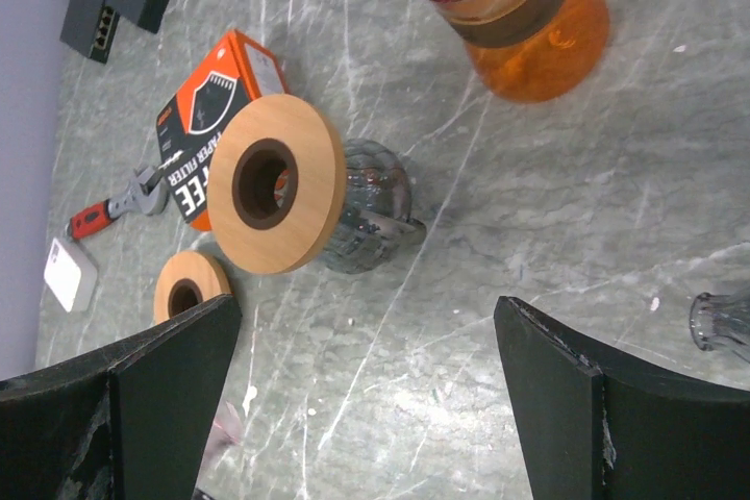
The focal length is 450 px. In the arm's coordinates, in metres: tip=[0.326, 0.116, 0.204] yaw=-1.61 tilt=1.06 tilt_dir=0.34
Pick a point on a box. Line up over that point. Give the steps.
Box: at (236, 77)
Spot straight below the gripper: (532, 294)
Gap right in the image ~ -0.231 m
Gap up in the image ~ 0.187 m
Image right, in the arm's axes = (cos(yaw), sin(yaw)) = (cos(-1.61), sin(-1.61)) = (-0.039, -0.999)
Image up, in the arm's axes = (-sin(yaw), cos(yaw)) = (0.999, -0.039)
Move = gap right * image right + gap up * image up = -0.231 * (-0.039, -0.999) + 0.187 * (0.999, -0.039) = (0.196, 0.223) m
New position = tip + move = (0.326, 0.116) + (0.196, 0.223) = (0.522, 0.339) m
Length of the move = sqrt(0.196**2 + 0.223**2) = 0.297 m
Lined up to begin with (within 0.02 m)? 0.297 >= 0.02, so no
